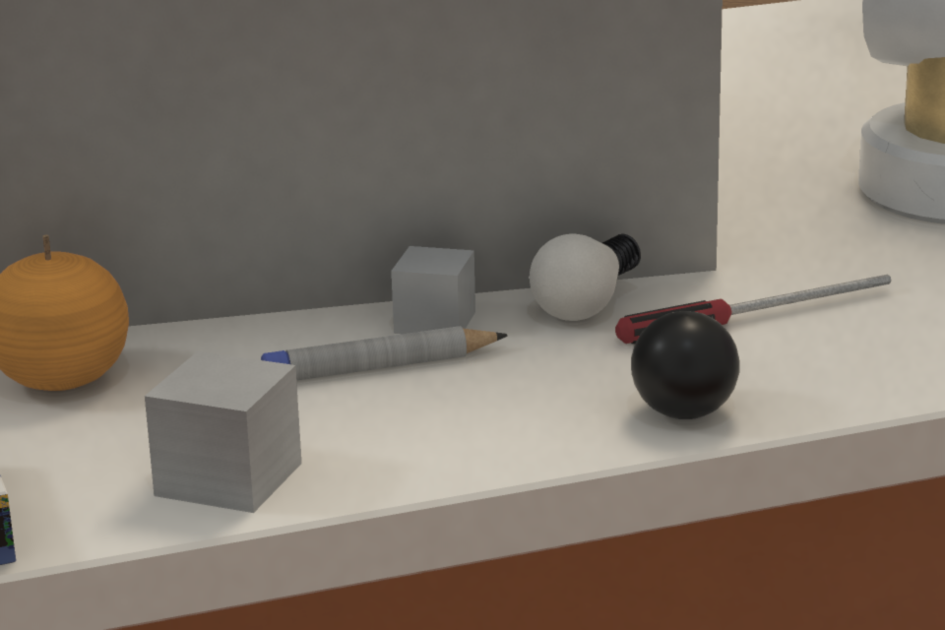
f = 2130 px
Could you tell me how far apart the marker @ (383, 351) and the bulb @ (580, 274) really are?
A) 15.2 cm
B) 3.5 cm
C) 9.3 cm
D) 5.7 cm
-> C
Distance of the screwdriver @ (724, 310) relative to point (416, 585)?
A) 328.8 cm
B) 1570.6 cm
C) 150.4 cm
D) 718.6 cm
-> C
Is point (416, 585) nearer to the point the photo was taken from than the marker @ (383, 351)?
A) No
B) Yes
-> A
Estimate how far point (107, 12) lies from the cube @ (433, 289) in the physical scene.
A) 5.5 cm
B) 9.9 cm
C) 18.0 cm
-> C
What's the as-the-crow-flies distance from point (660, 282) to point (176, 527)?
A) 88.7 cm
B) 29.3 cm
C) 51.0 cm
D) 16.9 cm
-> B
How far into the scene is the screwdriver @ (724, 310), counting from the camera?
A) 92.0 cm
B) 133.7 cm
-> A
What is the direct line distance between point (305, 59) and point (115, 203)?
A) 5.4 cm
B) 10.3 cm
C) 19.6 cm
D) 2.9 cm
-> B
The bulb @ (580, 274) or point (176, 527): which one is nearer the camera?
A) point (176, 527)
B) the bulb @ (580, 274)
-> A
